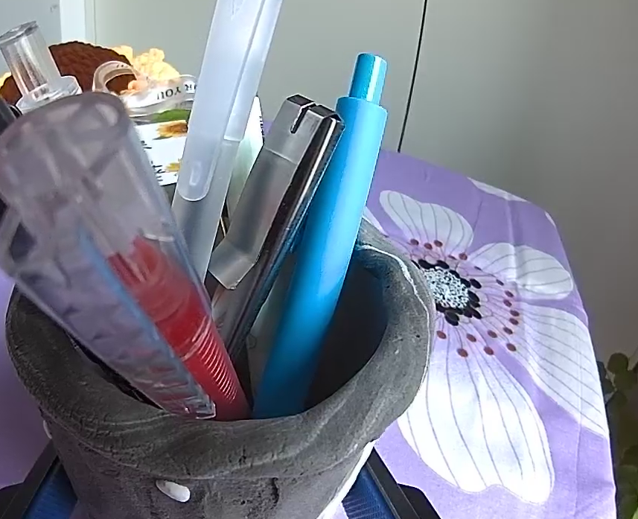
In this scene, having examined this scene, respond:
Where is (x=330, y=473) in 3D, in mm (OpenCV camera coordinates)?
(3, 30, 61)

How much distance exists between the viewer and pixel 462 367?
0.697 feet

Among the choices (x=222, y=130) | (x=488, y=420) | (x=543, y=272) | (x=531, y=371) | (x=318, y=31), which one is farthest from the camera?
(x=318, y=31)

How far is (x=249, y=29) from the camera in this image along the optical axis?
0.223 feet

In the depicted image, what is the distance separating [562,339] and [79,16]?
2.594 ft

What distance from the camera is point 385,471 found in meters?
0.096

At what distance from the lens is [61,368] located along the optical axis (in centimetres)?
5.3

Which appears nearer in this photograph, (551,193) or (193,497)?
(193,497)

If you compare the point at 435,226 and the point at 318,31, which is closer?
the point at 435,226

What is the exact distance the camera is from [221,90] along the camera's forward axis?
0.073 meters

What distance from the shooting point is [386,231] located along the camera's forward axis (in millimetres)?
307

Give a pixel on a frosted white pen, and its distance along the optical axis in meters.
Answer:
(224,109), 0.074 meters

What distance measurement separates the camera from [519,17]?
507 mm

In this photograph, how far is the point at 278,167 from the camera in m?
0.079

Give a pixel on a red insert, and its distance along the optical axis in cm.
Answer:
(182, 319), 5.7 cm

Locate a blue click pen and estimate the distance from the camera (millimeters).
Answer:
[324,266], 83 millimeters

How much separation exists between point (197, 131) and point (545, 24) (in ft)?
2.019

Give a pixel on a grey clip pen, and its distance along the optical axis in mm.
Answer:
[272,200], 79 mm

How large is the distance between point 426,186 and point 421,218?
0.228 feet

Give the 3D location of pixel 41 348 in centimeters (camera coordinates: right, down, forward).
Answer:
(-3.9, 1.2, 5.5)

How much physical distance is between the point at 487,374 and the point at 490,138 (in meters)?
0.483
